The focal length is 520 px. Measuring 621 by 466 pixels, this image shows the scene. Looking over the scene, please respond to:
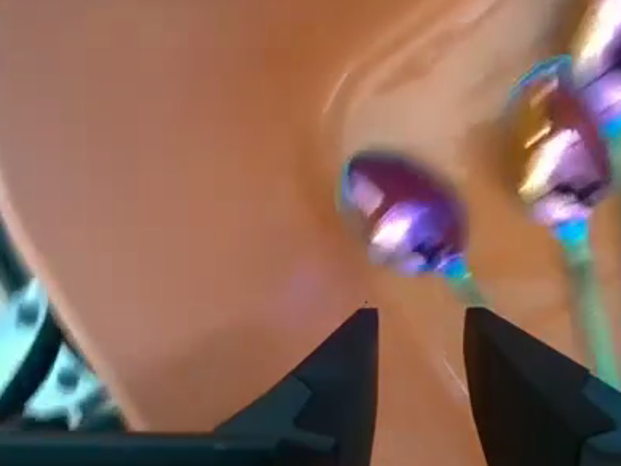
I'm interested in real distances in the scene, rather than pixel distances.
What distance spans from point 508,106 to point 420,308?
8.1 centimetres

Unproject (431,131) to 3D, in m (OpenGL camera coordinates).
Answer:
(0.044, 0.037, -0.183)

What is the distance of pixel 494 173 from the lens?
0.178m

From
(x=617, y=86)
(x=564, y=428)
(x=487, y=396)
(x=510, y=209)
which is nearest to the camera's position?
(x=564, y=428)

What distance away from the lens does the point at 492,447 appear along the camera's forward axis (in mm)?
84

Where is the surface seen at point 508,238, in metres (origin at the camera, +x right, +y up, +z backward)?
(0.071, -0.002, -0.179)

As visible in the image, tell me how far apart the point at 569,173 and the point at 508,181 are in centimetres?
2.4

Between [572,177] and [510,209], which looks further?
[510,209]

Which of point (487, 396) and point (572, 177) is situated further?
point (572, 177)

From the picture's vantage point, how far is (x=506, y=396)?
7.7cm

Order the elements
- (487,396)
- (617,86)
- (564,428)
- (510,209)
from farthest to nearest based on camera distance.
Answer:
1. (510,209)
2. (617,86)
3. (487,396)
4. (564,428)

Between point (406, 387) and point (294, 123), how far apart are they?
0.102 meters

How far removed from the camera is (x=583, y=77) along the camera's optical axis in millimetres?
154

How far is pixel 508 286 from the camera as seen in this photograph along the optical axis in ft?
0.599

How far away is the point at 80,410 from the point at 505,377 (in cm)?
18.8

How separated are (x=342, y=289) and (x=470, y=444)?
7.5 cm

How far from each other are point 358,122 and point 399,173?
0.089 feet

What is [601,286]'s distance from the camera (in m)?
0.172

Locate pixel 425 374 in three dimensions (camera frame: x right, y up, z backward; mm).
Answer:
(43, -53, -189)

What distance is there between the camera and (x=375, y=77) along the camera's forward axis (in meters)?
0.187

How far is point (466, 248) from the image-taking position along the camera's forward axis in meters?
0.185

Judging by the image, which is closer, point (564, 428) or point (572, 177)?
point (564, 428)

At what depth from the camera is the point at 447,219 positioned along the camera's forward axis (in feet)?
0.575
